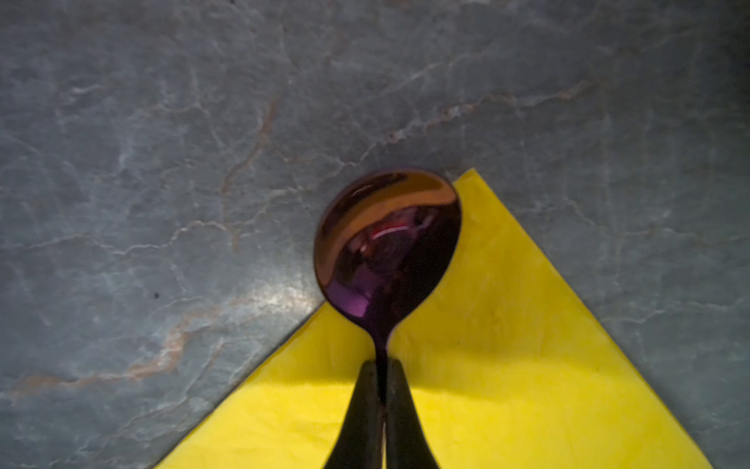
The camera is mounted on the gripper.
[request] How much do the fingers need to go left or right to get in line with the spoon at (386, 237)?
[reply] 0.3 cm to the right
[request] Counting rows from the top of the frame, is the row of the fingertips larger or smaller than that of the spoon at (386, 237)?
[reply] larger
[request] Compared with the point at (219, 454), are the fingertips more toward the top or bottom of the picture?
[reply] top
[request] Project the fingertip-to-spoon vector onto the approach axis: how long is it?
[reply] approximately 0.5 cm
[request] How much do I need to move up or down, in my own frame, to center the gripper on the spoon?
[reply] 5.1 cm up
